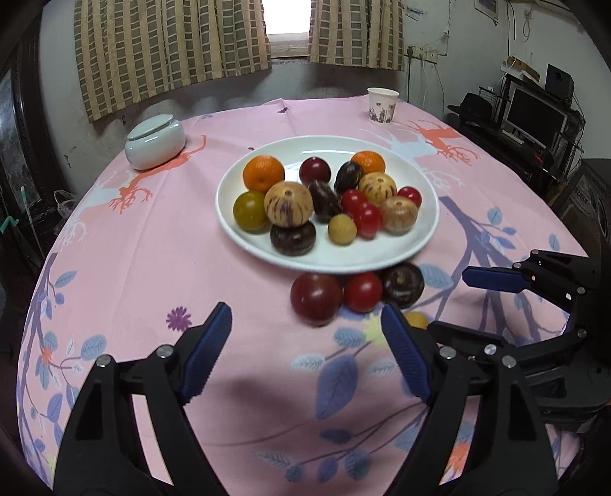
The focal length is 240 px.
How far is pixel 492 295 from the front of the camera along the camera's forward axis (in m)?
0.181

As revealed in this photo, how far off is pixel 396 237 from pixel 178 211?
10.53 inches

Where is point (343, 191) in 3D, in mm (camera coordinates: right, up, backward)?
(42, 57, -254)

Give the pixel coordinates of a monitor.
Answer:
(535, 115)

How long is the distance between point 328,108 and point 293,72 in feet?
1.854

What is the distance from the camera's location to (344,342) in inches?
6.61

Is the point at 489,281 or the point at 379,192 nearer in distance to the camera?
the point at 489,281

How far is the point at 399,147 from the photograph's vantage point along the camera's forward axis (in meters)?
0.391

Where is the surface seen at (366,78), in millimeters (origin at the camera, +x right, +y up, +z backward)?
(306, 826, -945)

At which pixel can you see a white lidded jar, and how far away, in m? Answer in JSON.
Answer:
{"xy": [155, 143], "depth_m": 0.351}

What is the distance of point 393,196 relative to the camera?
0.231 m

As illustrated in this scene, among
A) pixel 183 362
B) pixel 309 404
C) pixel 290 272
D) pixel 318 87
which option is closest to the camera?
pixel 183 362

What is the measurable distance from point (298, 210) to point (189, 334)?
131 millimetres

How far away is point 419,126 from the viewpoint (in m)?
0.470

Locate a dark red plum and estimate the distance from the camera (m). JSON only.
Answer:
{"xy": [316, 300], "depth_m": 0.161}

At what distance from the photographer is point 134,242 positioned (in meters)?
0.238

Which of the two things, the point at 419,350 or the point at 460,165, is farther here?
the point at 460,165

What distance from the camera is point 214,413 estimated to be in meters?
0.126

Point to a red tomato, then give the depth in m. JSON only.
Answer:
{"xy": [363, 292], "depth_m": 0.172}

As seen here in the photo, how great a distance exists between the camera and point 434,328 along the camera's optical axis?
12.4cm

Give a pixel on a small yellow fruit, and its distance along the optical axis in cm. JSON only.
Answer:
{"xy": [416, 319], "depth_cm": 15.5}

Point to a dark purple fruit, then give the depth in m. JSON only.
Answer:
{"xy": [403, 284], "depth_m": 0.180}

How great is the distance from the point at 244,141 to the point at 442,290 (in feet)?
1.326
